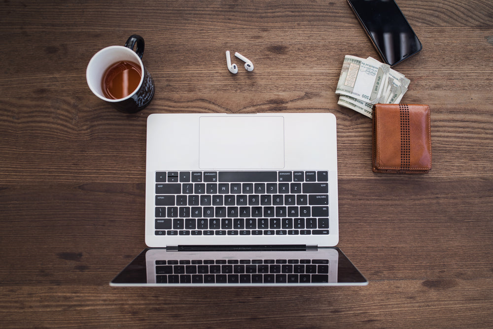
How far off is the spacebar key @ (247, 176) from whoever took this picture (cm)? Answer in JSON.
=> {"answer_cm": 58.1}
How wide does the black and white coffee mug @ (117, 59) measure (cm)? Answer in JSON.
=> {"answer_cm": 8.7}
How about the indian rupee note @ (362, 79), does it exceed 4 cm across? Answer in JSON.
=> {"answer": true}
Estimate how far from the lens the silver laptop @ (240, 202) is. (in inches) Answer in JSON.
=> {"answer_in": 22.7}
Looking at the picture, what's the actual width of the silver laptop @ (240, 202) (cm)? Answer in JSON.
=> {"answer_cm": 29.8}
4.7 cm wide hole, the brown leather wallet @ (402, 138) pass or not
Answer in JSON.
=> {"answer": false}
